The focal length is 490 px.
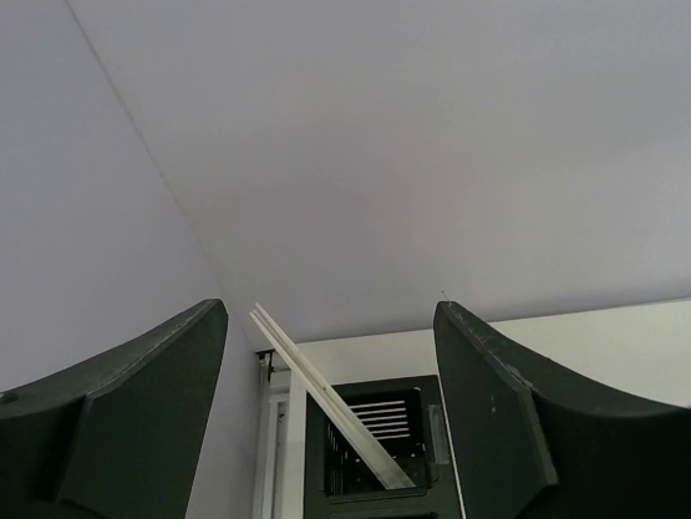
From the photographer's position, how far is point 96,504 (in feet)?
0.246

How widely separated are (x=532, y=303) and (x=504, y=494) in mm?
507

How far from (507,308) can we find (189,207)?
365 millimetres

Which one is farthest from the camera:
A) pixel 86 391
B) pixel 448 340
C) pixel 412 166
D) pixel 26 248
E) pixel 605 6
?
pixel 412 166

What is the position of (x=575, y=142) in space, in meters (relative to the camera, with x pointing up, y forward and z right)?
(0.097, 0.400, 0.191)

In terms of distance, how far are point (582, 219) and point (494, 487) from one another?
43.2cm

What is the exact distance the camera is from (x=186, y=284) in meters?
0.430

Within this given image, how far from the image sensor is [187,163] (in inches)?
15.89

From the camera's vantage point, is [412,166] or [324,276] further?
[324,276]

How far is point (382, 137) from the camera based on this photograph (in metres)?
0.392

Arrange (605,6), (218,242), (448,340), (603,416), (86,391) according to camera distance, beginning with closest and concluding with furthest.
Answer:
(603,416) < (86,391) < (448,340) < (605,6) < (218,242)

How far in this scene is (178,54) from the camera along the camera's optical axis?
33.7 cm

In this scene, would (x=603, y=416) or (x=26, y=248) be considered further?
(x=26, y=248)

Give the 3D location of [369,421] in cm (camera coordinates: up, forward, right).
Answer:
(-13.6, 41.0, 2.0)

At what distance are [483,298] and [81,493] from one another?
1.692 feet

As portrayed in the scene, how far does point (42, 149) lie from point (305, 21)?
18.1 centimetres

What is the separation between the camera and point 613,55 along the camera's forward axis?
1.136 feet

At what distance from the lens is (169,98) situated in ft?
1.184

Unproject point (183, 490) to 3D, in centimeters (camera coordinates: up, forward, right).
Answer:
(-5.4, 11.4, -3.8)

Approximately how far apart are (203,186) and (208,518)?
0.280 m

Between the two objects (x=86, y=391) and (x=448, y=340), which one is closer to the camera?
(x=86, y=391)

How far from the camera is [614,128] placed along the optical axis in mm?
391

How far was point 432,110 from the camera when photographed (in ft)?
1.231
